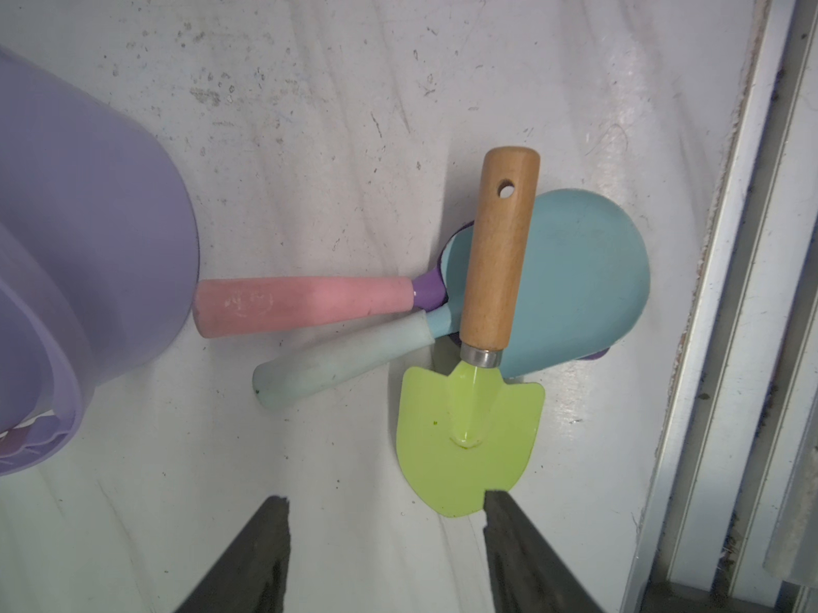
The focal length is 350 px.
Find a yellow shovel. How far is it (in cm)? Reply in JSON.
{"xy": [468, 420], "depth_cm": 17.2}
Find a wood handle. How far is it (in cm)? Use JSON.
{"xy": [509, 168], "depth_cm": 13.5}
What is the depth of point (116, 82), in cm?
20.5
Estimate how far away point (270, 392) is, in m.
0.184
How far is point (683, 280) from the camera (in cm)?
17.0
